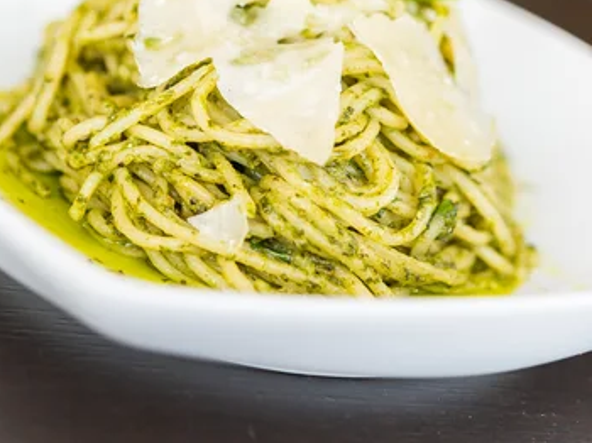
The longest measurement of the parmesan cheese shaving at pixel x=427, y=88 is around 4.2 cm.
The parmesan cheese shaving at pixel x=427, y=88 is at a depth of 43.7 cm.
